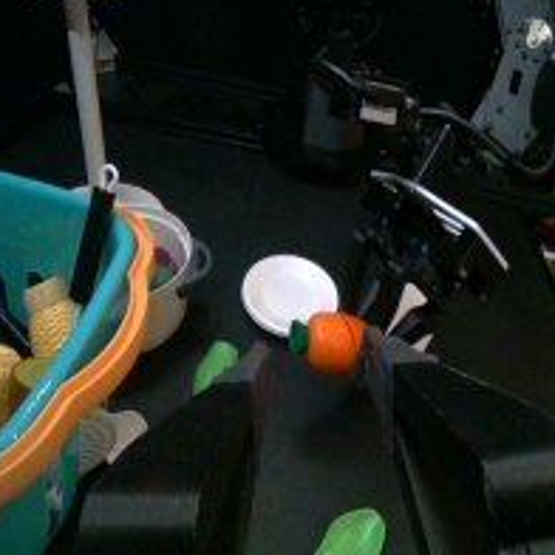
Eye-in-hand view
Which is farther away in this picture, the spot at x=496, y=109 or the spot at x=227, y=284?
The spot at x=227, y=284.
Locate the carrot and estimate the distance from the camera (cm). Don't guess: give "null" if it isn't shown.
x=329, y=344, 33.2 centimeters
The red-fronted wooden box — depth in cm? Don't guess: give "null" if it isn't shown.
null
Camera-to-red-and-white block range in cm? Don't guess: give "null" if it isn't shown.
null
